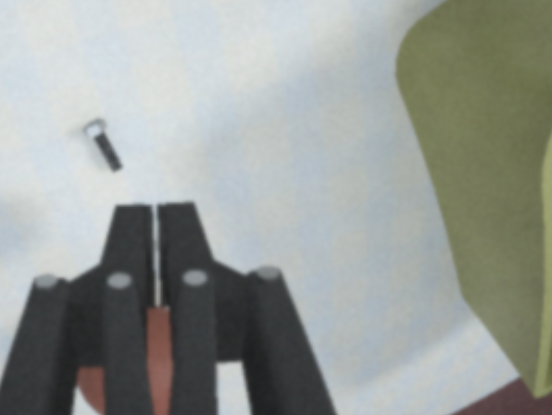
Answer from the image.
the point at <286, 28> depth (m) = 0.15
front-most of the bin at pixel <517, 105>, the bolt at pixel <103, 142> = bin
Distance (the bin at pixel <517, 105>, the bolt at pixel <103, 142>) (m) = 0.14
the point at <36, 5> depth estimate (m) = 0.12
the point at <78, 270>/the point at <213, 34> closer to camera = point at <213, 34>
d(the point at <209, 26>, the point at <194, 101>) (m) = 0.03
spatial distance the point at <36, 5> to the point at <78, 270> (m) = 0.11
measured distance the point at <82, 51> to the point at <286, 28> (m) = 0.07
